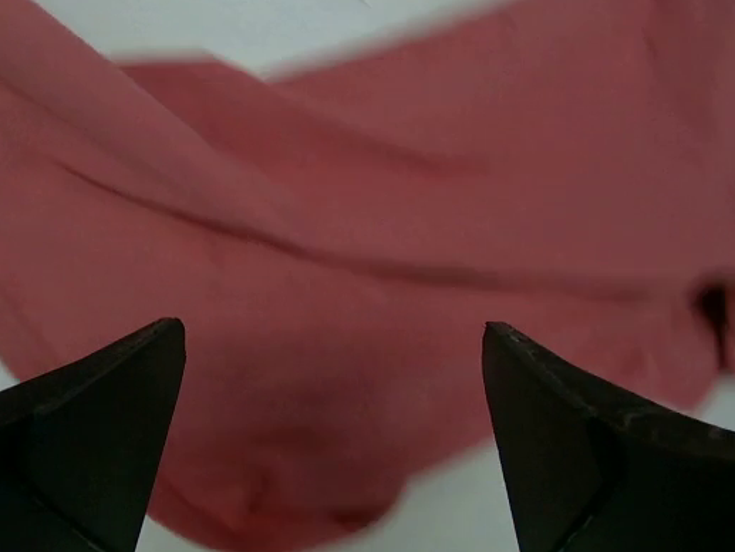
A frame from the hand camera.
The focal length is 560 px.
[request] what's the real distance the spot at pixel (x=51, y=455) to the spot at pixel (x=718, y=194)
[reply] They're about 381 millimetres apart.
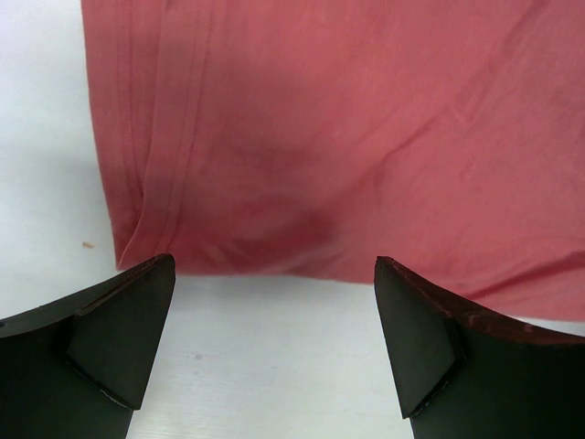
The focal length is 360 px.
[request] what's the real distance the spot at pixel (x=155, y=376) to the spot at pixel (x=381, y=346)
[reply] They're about 163 millimetres apart.
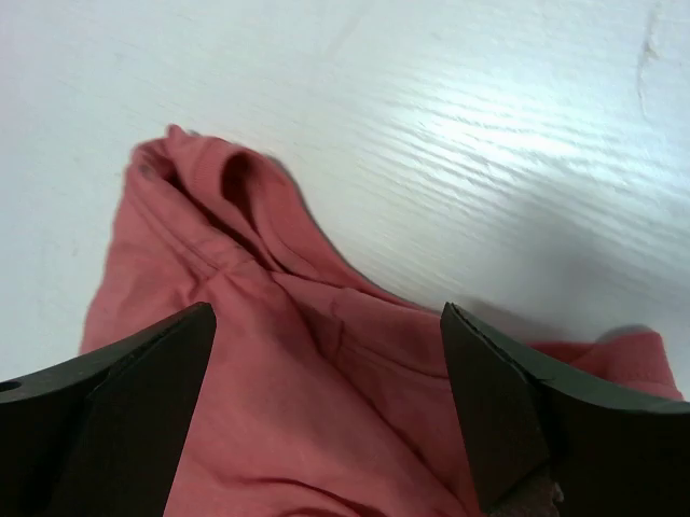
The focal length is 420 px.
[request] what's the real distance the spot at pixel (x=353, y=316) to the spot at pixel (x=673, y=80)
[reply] They're about 144 millimetres apart.
